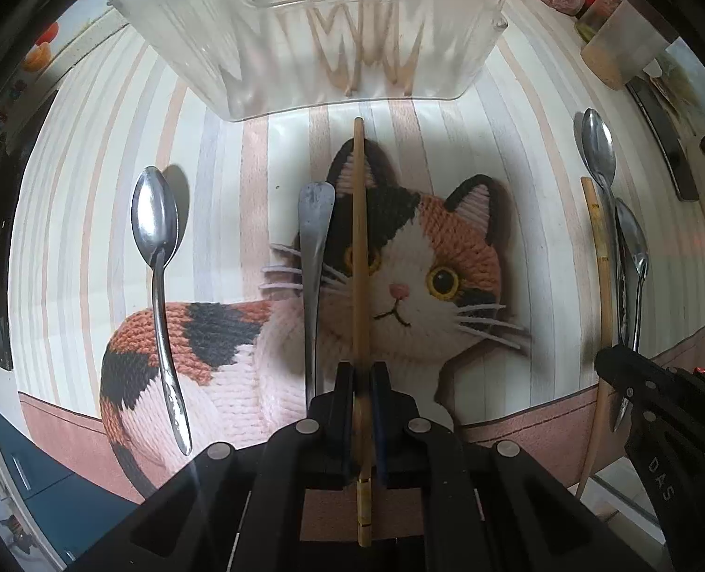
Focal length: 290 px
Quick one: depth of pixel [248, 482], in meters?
~0.060 meters
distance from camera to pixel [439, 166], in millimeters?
~134 millimeters
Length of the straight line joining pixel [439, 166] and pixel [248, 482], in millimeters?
~154 millimeters
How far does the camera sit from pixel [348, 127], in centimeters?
~13.7 centimeters
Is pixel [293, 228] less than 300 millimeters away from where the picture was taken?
yes
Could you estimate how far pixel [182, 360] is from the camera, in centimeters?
~13.1 centimeters
